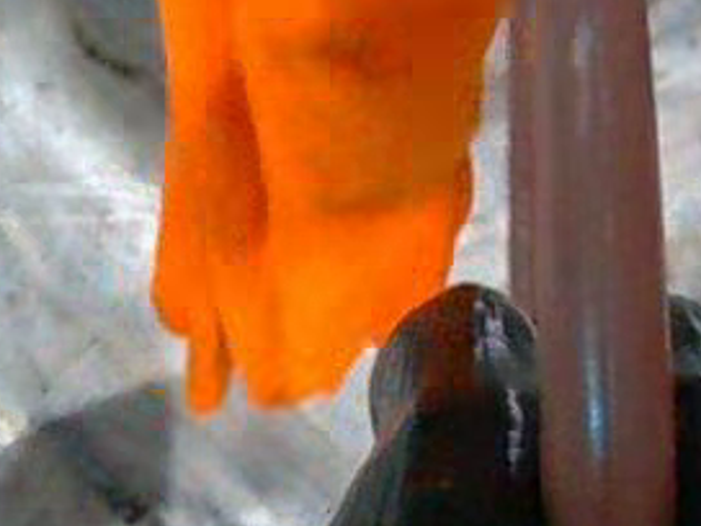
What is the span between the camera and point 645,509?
60 millimetres

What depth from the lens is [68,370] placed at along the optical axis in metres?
0.873

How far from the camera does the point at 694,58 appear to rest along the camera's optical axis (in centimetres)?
105.4

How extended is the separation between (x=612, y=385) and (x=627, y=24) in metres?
0.023

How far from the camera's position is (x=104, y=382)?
0.870 m

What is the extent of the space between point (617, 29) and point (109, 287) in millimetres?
867

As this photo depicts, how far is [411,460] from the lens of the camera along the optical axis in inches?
2.53

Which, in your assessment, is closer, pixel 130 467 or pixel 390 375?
pixel 390 375

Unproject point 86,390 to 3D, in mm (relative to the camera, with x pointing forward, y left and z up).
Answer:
(866, 207, -102)

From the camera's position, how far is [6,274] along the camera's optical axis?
2.968 ft

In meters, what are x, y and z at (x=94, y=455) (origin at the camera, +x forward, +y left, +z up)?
(0.845, 0.197, -0.150)

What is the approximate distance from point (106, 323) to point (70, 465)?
0.120 metres

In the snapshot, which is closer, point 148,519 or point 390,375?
point 390,375

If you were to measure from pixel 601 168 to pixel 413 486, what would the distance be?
0.073ft

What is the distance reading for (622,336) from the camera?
0.198 ft

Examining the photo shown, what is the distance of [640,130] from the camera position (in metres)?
0.064

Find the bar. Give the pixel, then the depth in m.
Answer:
(583, 153), 0.063 m

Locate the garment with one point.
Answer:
(313,76)
